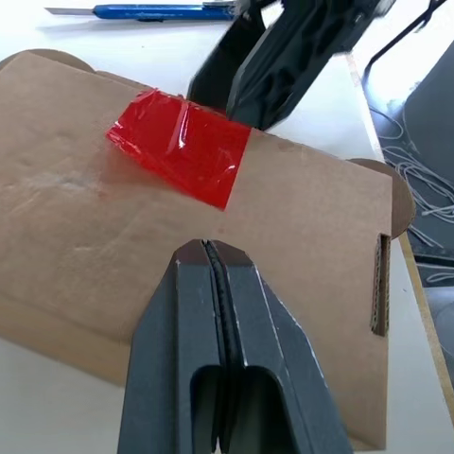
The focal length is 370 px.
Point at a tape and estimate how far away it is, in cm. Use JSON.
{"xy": [183, 148], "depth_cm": 11.8}
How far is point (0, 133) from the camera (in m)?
0.13
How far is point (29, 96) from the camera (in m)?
0.14
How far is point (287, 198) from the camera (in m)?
0.13
